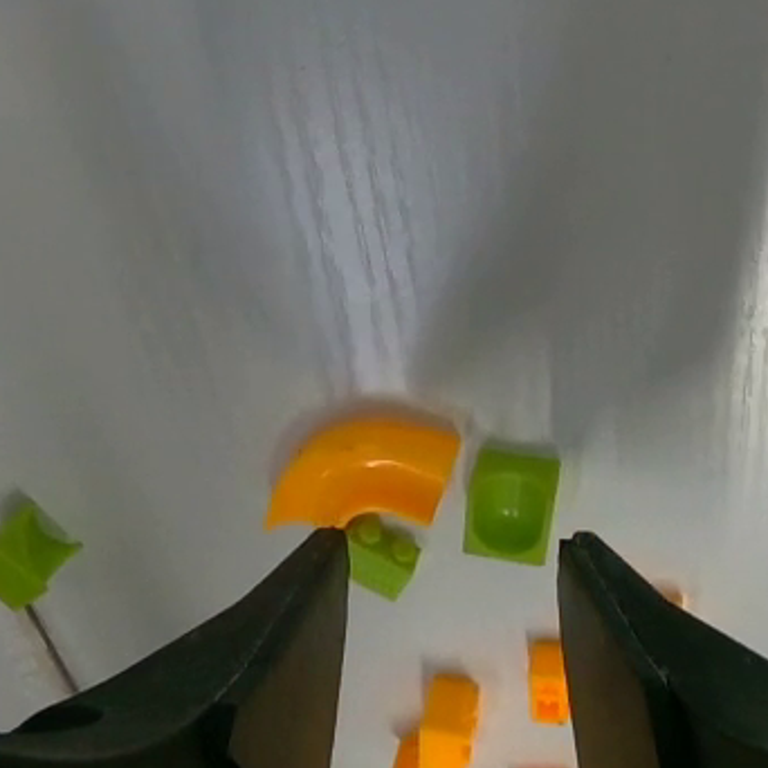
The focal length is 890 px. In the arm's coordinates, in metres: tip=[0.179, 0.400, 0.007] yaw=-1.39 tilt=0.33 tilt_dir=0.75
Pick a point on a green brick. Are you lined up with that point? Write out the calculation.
Green brick: pixel (513, 499)
Where the gripper would land: (469, 478)
Error right in the image ≈ 0.008 m
Error up in the image ≈ -0.004 m
Image right, in the arm's axes = (cos(yaw), sin(yaw)) = (cos(-1.39), sin(-1.39)) = (0.180, -0.984)
Image up, in the arm's axes = (-sin(yaw), cos(yaw)) = (0.984, 0.180)
Move = error right * image right + error up * image up = 0.008 * (0.180, -0.984) + (-0.004) * (0.984, 0.180) = (-0.002, -0.009) m
Goal = tip + move = (0.179, 0.400) + (-0.002, -0.009) = (0.177, 0.391) m
Length of the move = sqrt((-0.002)^2 + (-0.009)^2) = 0.009 m
Lined up (within 0.02 m)? 0.009 < 0.02, so yes
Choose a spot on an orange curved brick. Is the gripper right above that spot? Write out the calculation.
Orange curved brick: pixel (364, 468)
Where the gripper would land: (469, 478)
Error right in the image ≈ -0.021 m
Error up in the image ≈ -0.001 m
Image right, in the arm's axes = (cos(yaw), sin(yaw)) = (cos(-1.39), sin(-1.39)) = (0.180, -0.984)
Image up, in the arm's axes = (-sin(yaw), cos(yaw)) = (0.984, 0.180)
Move = error right * image right + error up * image up = -0.021 * (0.180, -0.984) + (-0.001) * (0.984, 0.180) = (-0.005, 0.020) m
Goal = tip + move = (0.179, 0.400) + (-0.005, 0.020) = (0.174, 0.420) m
Length of the move = sqrt((-0.005)^2 + 0.020^2) = 0.021 m
Lined up (within 0.02 m)? 0.021 >= 0.02, so no
